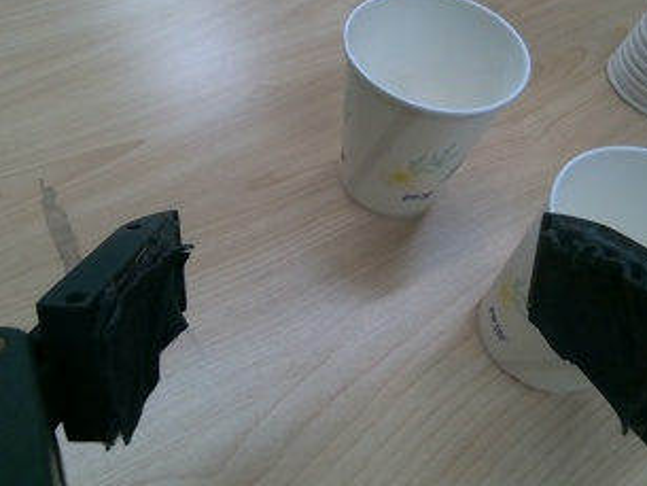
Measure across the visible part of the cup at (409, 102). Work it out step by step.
Real size ~ 5.9 cm
Edge pixels: (344, 100), (507, 106)
Apparent size = sqrt((507 - 344)**2 + (106 - 100)**2) = 163 px
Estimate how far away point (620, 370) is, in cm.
7.7
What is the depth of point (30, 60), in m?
0.263
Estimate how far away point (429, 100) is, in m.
0.226
